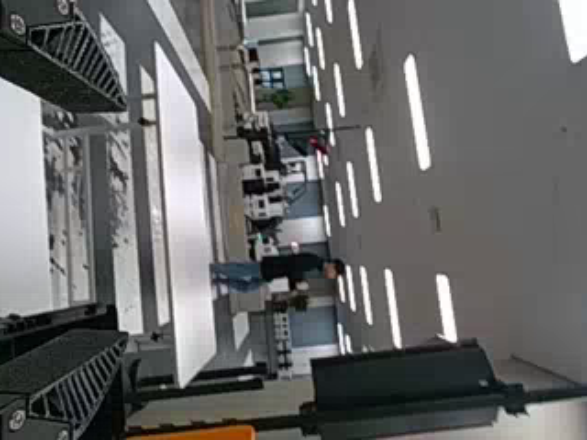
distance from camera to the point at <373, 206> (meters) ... 7.20
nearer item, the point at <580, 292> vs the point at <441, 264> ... point at <580, 292>
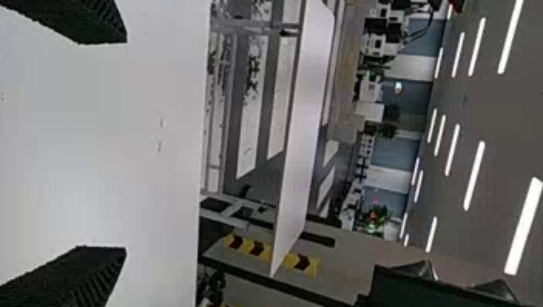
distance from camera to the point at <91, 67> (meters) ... 0.40
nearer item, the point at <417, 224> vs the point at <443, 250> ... point at <443, 250>
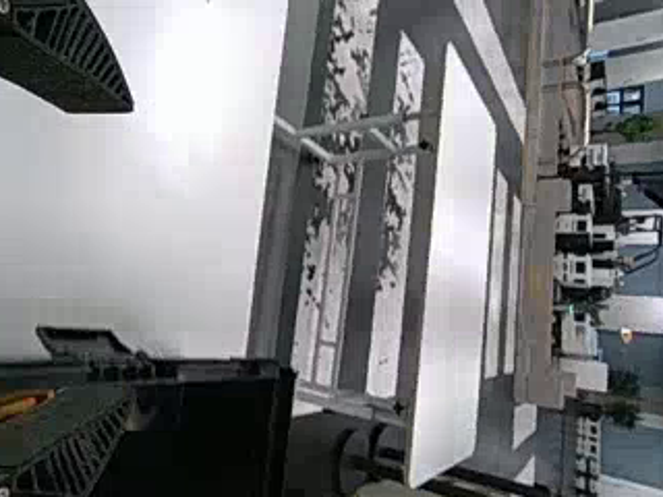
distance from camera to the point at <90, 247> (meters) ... 0.41
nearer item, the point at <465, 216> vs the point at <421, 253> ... point at <465, 216>
